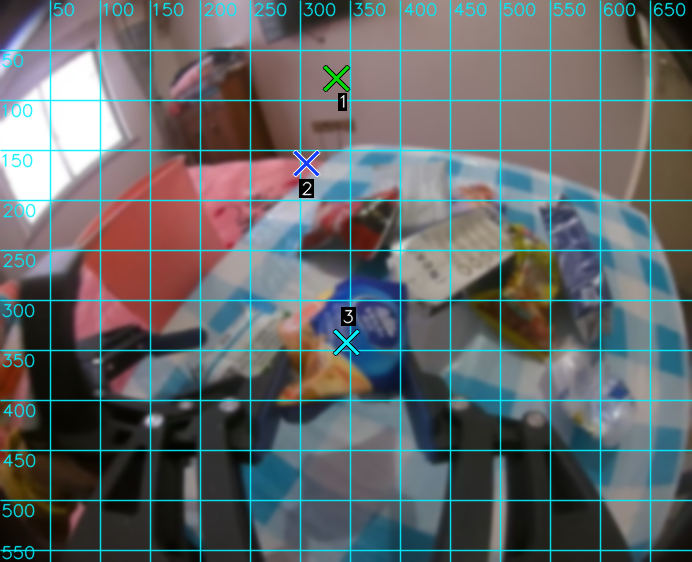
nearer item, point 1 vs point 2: point 2
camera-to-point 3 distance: 4 inches
